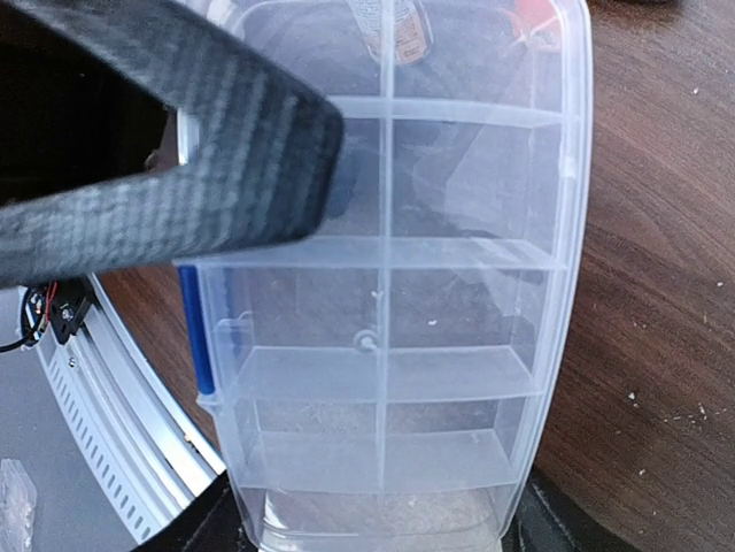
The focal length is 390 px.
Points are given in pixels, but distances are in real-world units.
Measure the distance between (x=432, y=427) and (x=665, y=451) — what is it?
18.6cm

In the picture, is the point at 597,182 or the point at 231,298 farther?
the point at 597,182

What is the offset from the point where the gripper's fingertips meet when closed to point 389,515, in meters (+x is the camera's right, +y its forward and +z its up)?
(0.002, -0.022, 0.005)

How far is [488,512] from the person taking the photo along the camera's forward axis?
0.071 metres

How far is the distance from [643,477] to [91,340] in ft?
1.415

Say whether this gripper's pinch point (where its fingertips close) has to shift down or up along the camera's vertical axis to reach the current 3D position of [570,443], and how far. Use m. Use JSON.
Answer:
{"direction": "down", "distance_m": 0.035}

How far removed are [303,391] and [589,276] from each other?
18.9 cm

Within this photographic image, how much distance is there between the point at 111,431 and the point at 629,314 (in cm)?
38.2

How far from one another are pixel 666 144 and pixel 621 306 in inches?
4.77

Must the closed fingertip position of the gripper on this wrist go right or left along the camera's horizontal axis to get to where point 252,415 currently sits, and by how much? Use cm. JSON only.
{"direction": "left", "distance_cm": 2.4}

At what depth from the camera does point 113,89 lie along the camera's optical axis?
0.259 ft

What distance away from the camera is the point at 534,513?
0.212 feet

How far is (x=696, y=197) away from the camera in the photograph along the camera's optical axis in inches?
7.34

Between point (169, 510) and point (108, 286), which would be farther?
point (108, 286)

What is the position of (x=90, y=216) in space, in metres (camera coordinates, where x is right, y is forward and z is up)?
(-0.028, 0.031, 0.005)

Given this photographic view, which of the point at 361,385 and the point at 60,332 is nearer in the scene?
the point at 361,385

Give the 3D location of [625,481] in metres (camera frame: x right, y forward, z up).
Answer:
(0.136, 0.159, -0.112)

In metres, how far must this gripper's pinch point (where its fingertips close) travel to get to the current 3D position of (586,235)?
0.182

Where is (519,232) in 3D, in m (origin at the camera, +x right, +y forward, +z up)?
(0.024, 0.061, 0.007)

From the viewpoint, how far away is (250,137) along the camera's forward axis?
0.105ft

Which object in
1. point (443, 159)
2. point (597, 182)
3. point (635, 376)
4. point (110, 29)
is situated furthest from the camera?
point (597, 182)

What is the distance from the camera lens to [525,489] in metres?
0.072

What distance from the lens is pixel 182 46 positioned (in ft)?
0.095

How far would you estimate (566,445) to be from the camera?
0.175 meters

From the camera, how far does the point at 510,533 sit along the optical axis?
74 mm

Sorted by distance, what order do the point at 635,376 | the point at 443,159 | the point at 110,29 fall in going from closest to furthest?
the point at 110,29
the point at 443,159
the point at 635,376

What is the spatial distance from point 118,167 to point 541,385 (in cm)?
11.2
